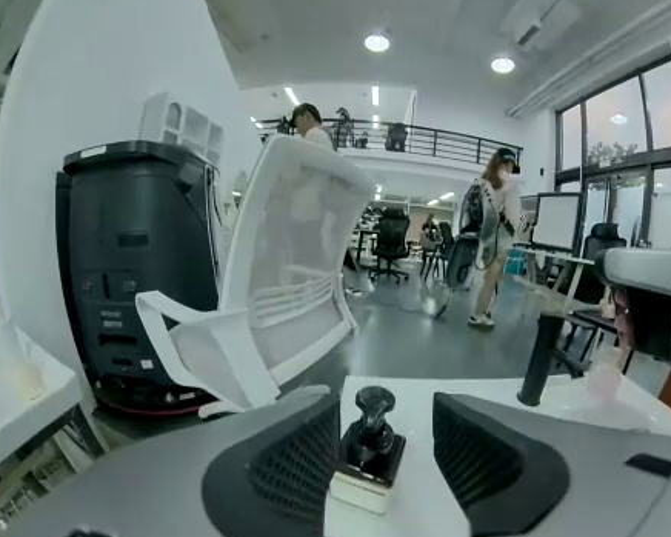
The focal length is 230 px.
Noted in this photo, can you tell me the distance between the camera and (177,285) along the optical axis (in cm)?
83.5

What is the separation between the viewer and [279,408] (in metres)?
0.089

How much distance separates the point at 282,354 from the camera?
519 millimetres

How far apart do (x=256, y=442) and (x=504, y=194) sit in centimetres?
197.8

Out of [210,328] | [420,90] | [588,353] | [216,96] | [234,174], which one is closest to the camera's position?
[210,328]

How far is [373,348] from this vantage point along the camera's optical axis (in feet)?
5.119

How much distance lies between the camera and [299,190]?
44.7 centimetres

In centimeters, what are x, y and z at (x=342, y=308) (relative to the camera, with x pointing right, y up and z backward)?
(2.2, -14.0, -81.4)

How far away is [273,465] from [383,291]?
2.905m

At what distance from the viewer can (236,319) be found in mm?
446

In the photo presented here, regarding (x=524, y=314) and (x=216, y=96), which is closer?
(x=524, y=314)

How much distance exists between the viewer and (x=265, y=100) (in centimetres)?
539.0

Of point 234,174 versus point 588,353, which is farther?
point 234,174

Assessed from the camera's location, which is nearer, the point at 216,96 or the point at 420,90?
the point at 216,96

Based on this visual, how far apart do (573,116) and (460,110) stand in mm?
2768

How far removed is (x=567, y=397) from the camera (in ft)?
0.931

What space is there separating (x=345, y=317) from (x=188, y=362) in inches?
19.34

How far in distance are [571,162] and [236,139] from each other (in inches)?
259.92

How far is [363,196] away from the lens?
65.5cm

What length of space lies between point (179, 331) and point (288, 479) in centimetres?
70.0

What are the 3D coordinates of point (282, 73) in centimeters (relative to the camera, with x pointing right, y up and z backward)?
(-143.9, 457.8, -471.7)

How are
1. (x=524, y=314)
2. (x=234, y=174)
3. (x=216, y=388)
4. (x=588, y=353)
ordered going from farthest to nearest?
(x=234, y=174) > (x=524, y=314) > (x=588, y=353) > (x=216, y=388)

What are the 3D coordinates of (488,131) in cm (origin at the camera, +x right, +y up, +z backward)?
(375.1, 364.9, -470.7)
